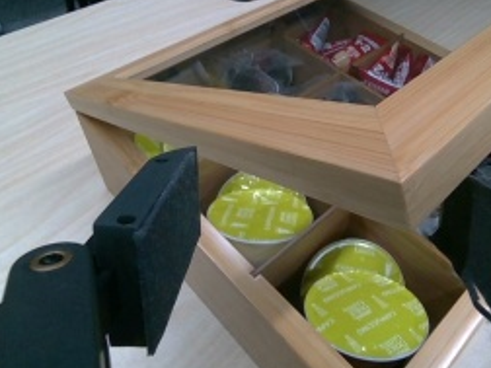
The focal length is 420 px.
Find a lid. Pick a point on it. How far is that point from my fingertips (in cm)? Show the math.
Where the fingertips would meet: pixel (322, 185), depth ≈ 11.4 cm
Lid: pixel (365, 312), depth ≈ 18.2 cm
Forward = object depth − fingertip depth = 18.2 − 11.4 = 6.8 cm
Right of the fingertips ≈ 2.4 cm
Down from the fingertips ≈ 5.9 cm
Total distance = √(forward² + right² + down²) = √(6.8² + 2.4² + 5.9²) = 9.3 cm
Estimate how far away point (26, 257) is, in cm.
6.7
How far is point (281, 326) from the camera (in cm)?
16.9
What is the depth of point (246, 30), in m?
0.313
